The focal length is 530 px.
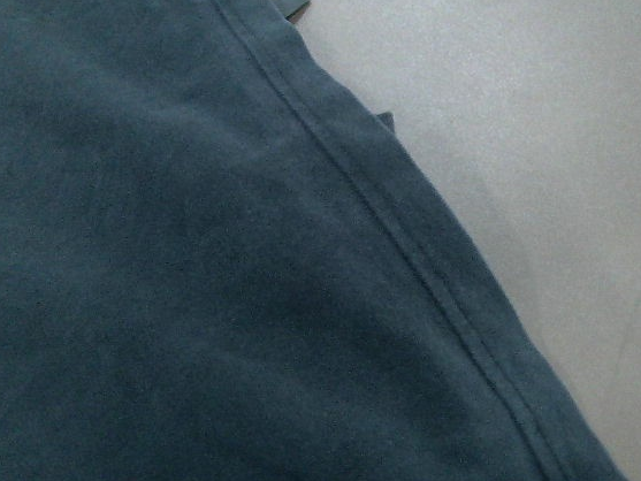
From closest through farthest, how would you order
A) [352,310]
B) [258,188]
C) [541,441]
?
[541,441] < [352,310] < [258,188]

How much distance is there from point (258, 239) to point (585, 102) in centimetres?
12.9

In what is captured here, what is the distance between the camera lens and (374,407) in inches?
6.39

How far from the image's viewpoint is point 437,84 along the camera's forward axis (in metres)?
0.210

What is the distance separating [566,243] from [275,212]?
100 millimetres

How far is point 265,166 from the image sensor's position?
0.197m

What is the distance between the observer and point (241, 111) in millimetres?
210

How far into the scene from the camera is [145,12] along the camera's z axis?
0.795 ft

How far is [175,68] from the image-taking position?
226 mm

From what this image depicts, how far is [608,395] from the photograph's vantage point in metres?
0.159

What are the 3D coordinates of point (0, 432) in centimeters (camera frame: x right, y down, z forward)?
(-11.3, 6.8, 19.0)

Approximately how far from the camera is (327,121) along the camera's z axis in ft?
0.654

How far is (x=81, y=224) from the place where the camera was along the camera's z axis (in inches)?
8.33

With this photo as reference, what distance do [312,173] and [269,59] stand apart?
5.9 cm

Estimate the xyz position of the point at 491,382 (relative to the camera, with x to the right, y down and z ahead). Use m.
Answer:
(0.052, 0.043, 0.158)

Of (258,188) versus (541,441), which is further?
(258,188)

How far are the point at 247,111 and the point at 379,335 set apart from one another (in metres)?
0.102

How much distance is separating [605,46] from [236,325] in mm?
171

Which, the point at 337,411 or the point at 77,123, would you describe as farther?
the point at 77,123

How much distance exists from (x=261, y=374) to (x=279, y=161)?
0.076 metres

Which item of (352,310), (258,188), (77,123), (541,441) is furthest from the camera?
(77,123)

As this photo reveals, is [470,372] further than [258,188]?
No

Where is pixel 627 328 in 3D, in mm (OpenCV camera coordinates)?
(97, 28, 164)
